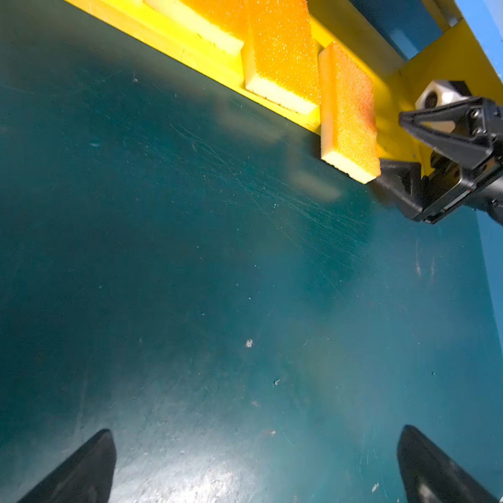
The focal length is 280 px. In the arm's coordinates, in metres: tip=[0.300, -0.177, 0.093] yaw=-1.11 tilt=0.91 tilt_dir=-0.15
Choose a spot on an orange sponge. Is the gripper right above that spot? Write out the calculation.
Orange sponge: pixel (213, 18)
Going straight down, the gripper lands at: (164, 399)
Offset right in the picture ≈ 0.002 m
Offset up in the picture ≈ 0.223 m
Picture right, in the arm's axes = (cos(yaw), sin(yaw)) = (cos(-1.11), sin(-1.11)) = (0.445, -0.896)
Picture up, in the arm's axes = (-sin(yaw), cos(yaw)) = (0.896, 0.445)
Move = offset right × picture right + offset up × picture up = 0.002 × (0.445, -0.896) + 0.223 × (0.896, 0.445) = (0.201, 0.097) m
New position = tip + move = (0.300, -0.177) + (0.201, 0.097) = (0.501, -0.080) m
Distance to move = √(0.201² + 0.097²) = 0.223 m
Lined up (within 0.02 m)? 0.223 ≥ 0.02, so no
